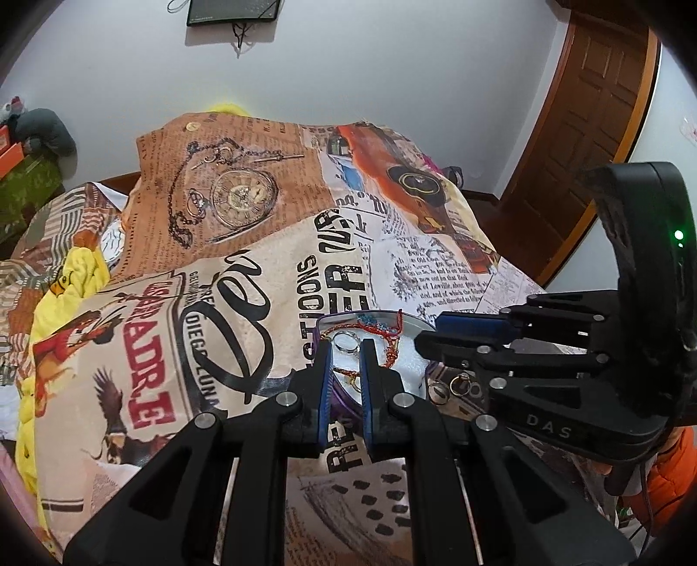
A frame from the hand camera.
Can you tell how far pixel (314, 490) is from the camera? 12.7 centimeters
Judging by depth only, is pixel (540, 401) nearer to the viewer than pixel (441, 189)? yes
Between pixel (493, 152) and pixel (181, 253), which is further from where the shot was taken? pixel (493, 152)
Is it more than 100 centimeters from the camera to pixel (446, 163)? yes
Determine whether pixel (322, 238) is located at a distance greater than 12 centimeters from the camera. yes
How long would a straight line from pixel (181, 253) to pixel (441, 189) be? 60.2 centimeters
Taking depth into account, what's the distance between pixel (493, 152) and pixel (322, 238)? 201.1 centimeters
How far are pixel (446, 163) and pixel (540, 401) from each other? 190.3 centimeters
